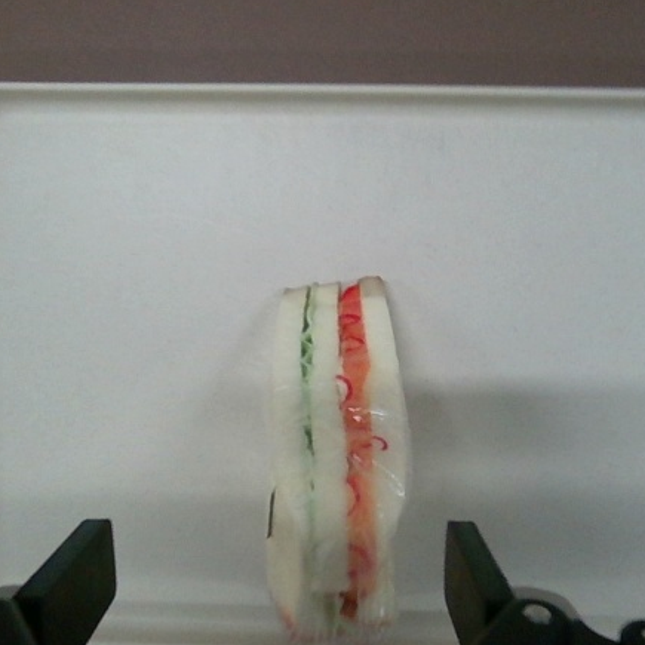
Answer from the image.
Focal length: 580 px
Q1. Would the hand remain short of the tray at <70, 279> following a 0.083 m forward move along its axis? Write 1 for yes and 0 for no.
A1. 1

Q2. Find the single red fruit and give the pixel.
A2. This image doesn't seem to have a single red fruit in it.

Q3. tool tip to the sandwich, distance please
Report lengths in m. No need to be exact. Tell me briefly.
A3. The sandwich lies roughly 0.04 m from the fingertips.

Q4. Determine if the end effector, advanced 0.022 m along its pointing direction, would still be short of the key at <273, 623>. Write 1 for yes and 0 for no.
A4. No key in view, so I can't say.

